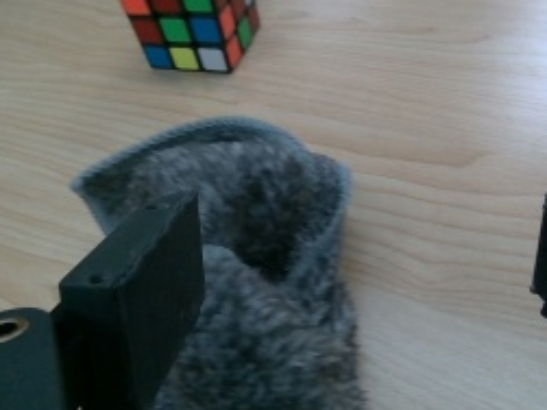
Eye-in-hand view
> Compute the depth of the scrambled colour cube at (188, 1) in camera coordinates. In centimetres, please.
25.8 cm
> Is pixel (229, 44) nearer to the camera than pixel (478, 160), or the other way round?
Pixel (478, 160)
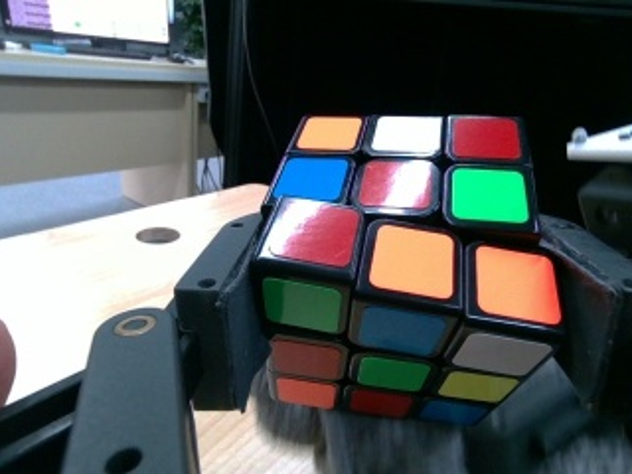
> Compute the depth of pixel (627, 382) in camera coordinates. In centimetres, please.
6.9 cm
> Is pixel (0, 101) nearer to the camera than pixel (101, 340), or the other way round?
Pixel (101, 340)
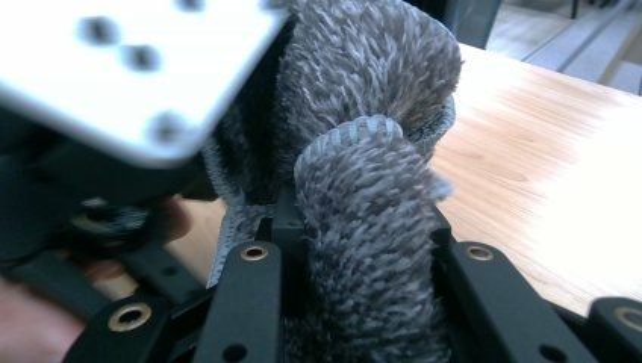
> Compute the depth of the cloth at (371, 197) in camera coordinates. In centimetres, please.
6.8 cm
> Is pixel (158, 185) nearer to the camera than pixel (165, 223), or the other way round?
Pixel (158, 185)
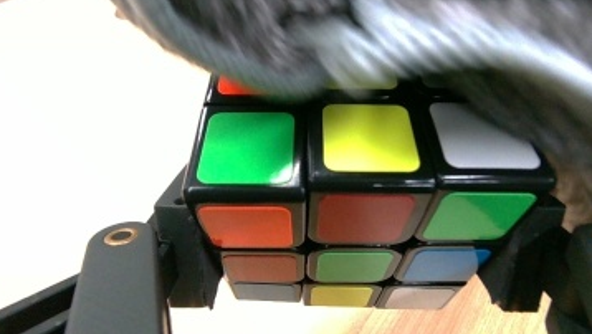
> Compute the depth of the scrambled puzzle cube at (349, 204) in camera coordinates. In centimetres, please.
6.6 cm
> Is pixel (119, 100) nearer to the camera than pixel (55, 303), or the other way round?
Pixel (55, 303)
